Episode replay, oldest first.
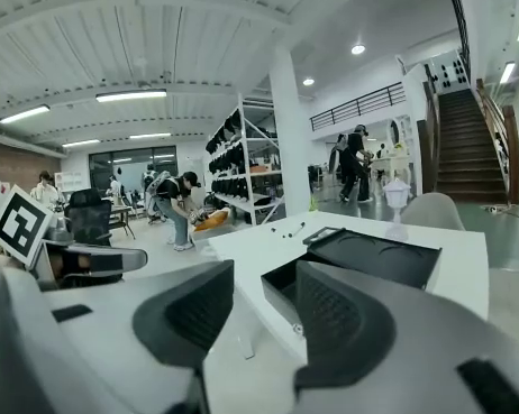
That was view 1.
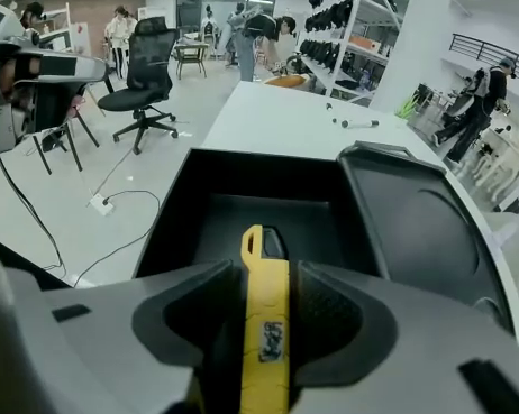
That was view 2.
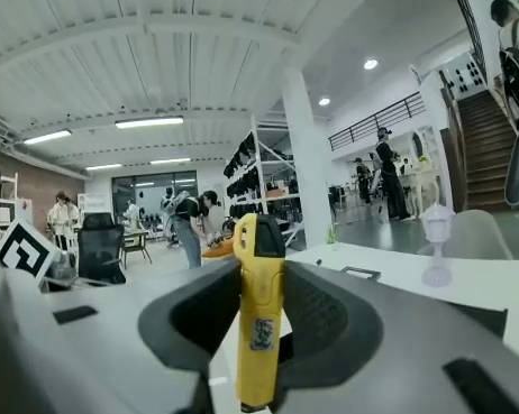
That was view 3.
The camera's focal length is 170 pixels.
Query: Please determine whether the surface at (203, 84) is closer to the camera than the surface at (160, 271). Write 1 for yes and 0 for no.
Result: 1
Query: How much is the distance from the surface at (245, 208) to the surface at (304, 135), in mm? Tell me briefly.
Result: Approximately 1346 mm.
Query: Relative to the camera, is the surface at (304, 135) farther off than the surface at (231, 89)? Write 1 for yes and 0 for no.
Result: 0
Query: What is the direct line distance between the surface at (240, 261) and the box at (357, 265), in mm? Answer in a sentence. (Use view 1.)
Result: The distance is about 330 mm.
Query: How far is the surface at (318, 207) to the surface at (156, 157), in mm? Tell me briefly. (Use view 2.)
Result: roughly 1556 mm
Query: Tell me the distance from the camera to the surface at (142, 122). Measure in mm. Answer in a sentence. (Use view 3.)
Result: It's 2327 mm away.
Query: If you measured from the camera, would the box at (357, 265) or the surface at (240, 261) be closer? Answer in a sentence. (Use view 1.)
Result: The box at (357, 265) is closer to the camera.
